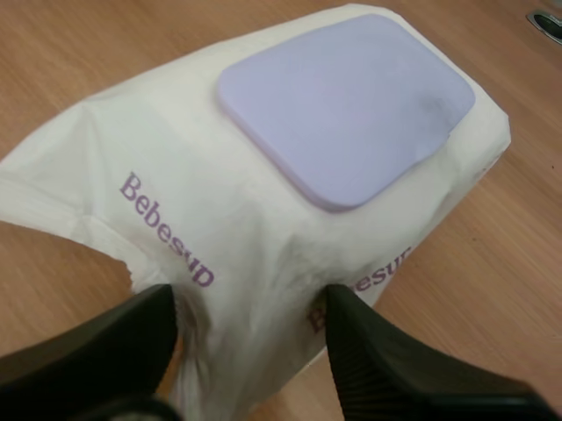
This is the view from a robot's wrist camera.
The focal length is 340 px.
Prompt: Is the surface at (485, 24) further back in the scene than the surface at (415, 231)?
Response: Yes

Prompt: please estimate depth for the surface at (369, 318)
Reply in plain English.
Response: It's roughly 0.085 metres from the lens.

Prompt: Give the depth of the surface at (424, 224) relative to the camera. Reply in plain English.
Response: About 0.125 metres.

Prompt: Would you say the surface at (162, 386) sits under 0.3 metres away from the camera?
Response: Yes

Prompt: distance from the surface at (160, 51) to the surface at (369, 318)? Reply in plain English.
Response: Estimated: 0.200 metres.

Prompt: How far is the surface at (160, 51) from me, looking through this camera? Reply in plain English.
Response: Depth: 0.207 metres.

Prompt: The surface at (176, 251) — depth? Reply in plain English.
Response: Its depth is about 0.103 metres.

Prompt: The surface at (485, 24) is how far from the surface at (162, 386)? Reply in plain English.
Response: Roughly 0.462 metres.

